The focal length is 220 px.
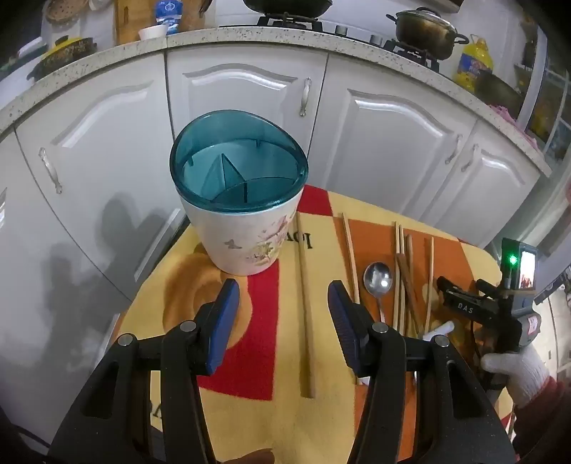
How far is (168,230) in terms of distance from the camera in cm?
75.8

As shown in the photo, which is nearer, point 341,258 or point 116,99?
point 341,258

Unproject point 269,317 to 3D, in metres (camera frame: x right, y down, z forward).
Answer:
(-0.013, 0.086, 0.215)

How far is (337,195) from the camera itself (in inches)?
13.88

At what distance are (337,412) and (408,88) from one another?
2.049 feet

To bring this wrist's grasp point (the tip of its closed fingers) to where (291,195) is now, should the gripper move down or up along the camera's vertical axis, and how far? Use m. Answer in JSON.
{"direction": "up", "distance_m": 0.063}

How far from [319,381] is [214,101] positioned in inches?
25.98

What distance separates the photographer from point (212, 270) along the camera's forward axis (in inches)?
9.51

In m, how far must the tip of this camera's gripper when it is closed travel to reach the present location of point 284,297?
0.11

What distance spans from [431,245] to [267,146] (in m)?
0.29

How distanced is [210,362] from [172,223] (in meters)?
0.82

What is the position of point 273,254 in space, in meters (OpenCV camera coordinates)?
(-0.010, 0.022, 0.232)

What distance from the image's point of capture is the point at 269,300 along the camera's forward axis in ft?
0.74

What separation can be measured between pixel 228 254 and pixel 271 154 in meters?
0.11

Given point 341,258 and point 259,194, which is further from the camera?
point 341,258

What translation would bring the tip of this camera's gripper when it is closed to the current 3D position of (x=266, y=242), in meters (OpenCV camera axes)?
(-0.014, -0.027, 0.064)

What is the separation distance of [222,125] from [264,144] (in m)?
0.05

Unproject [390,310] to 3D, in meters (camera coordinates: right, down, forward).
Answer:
(0.128, 0.091, 0.227)

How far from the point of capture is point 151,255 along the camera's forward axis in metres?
0.67

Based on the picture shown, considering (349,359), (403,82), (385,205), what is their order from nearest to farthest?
(349,359), (403,82), (385,205)

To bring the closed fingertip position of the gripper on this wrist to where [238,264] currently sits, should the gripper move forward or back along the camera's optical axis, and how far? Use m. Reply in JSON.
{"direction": "forward", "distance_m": 0.086}

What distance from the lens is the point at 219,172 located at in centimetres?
21.7

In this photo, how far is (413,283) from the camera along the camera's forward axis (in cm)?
25.3

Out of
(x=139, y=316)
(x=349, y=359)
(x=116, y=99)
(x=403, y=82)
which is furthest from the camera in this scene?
(x=403, y=82)

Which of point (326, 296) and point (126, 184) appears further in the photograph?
point (126, 184)

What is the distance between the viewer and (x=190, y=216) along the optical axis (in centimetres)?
17.3

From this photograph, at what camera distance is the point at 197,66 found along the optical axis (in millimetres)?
433
